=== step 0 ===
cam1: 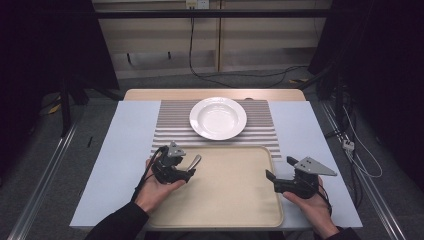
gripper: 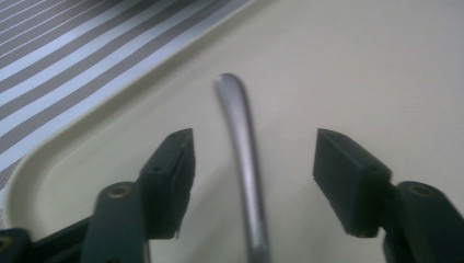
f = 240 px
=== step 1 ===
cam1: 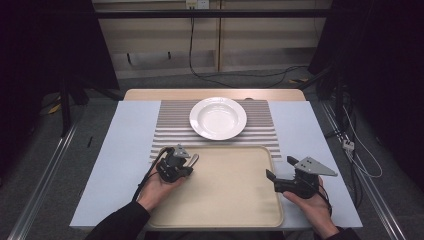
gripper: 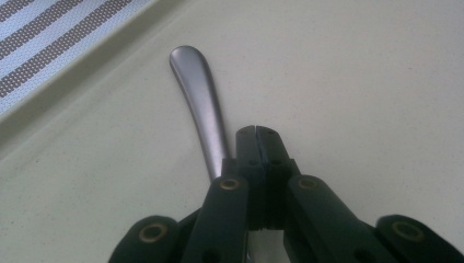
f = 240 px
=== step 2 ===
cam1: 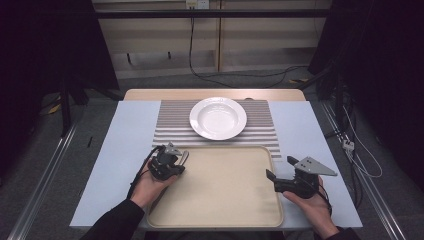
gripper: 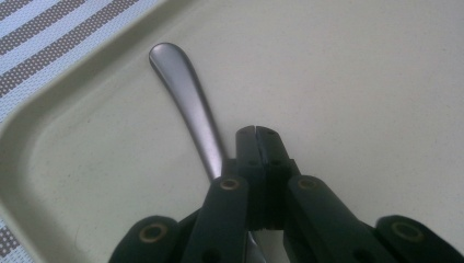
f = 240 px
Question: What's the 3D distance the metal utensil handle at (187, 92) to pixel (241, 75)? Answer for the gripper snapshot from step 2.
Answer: About 30 millimetres.

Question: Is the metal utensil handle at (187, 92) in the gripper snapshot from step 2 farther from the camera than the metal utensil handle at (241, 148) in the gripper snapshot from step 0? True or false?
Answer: False.

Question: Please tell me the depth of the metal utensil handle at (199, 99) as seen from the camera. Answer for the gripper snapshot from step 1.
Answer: About 122 millimetres.

